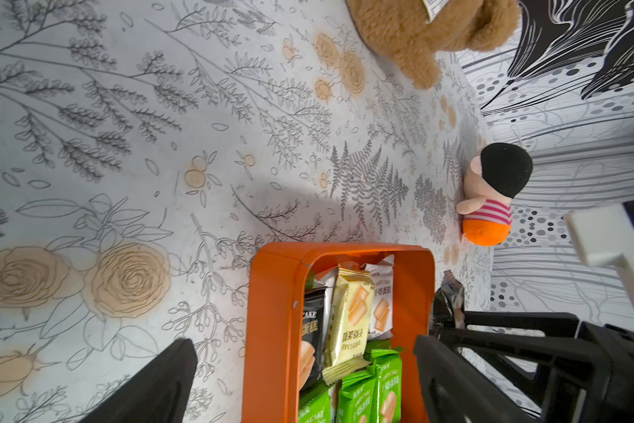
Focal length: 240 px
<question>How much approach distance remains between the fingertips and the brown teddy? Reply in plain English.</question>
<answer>Estimated 8.3 inches.</answer>
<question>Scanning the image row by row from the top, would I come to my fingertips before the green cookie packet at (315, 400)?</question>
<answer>Yes.</answer>
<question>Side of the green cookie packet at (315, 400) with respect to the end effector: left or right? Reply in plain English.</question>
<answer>Right, I think.</answer>
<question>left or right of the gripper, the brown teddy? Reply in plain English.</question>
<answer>Confirmed: right.</answer>
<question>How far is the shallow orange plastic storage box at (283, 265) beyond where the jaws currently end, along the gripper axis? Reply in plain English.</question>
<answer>2.3 inches forward.</answer>
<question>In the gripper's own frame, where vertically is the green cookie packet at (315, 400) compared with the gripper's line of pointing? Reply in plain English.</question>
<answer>Approximately 4.4 inches down.</answer>
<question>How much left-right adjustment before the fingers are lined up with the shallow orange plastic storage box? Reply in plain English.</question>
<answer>My estimate is 0.4 inches left.</answer>
